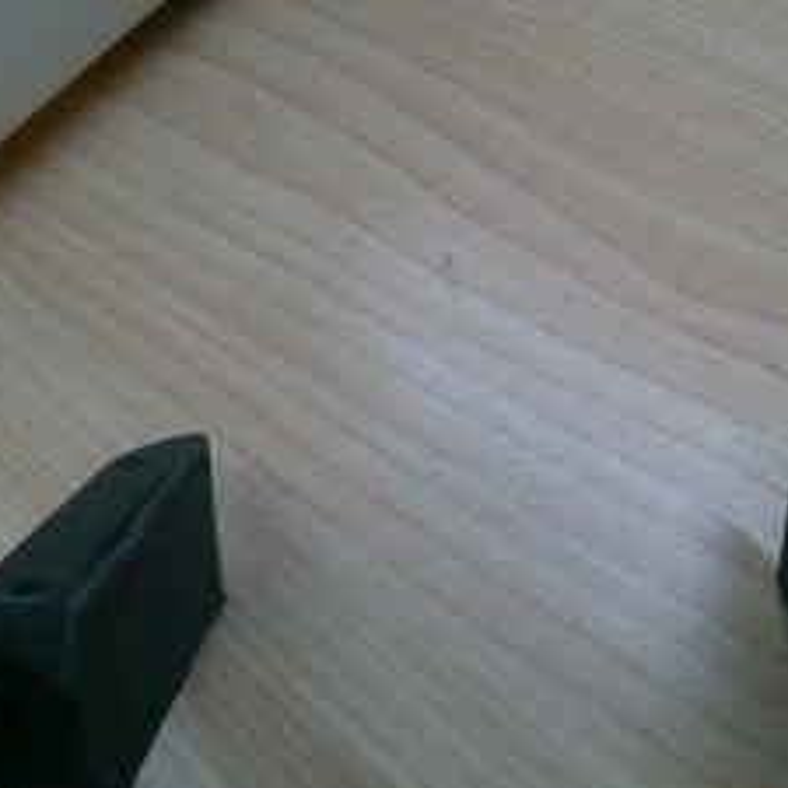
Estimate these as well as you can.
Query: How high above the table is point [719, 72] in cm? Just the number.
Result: 0.0
